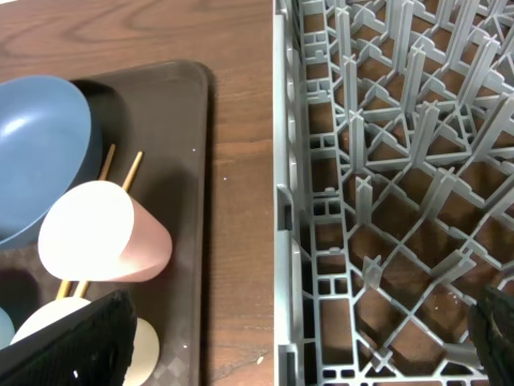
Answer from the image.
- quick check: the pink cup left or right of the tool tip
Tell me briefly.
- Left, as far as I can tell.
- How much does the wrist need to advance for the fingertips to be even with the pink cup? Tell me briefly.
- 6 inches forward.
